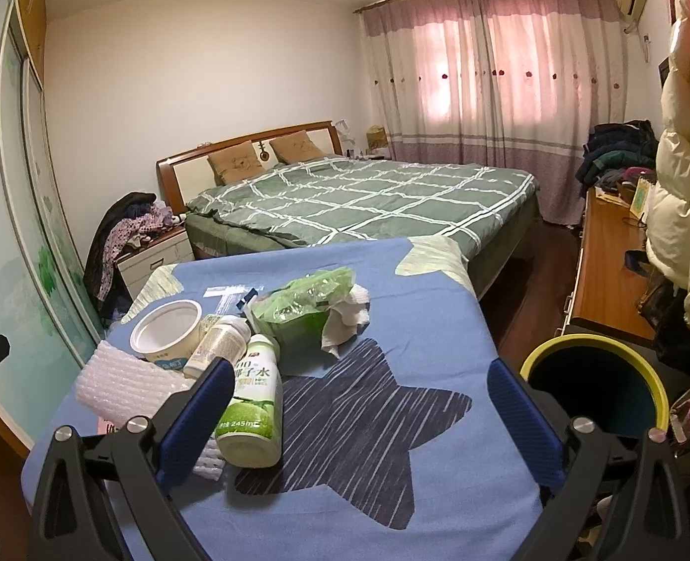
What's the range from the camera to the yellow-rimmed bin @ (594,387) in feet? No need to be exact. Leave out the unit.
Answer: 1
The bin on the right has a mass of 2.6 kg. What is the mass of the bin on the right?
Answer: The bin on the right has a mass of 2.6 kg.
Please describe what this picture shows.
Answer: A gripper faces a blue cloth with a dark star on it, holding a bottle, a tub, bubble wrap and other items, in a bedroom with a bed and curtains behind.
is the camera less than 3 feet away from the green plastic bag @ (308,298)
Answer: Yep.
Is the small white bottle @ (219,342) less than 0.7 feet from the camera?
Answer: Nope.
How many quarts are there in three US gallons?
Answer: 12 quarts
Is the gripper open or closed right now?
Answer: The gripper is open.
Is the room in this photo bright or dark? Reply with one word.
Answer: Bright
